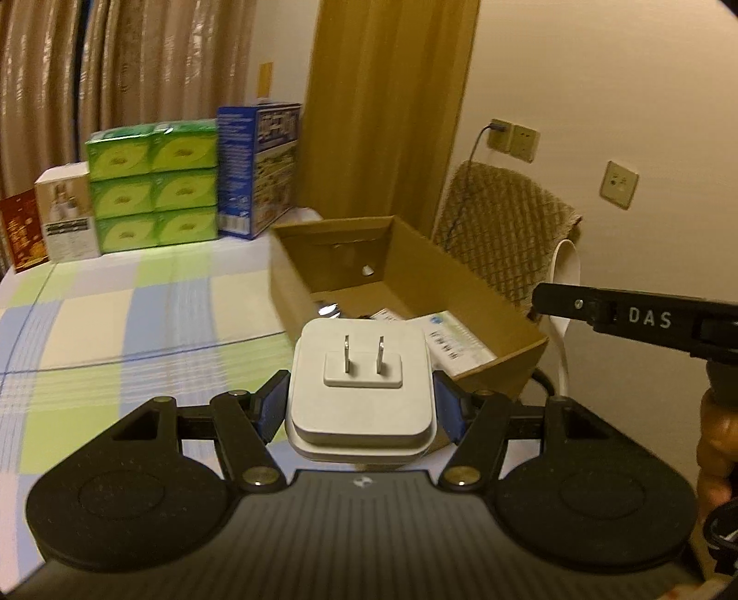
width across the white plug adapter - 55 millimeters
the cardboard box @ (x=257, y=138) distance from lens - 598 millimeters
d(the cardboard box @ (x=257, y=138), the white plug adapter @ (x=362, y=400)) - 618 millimeters
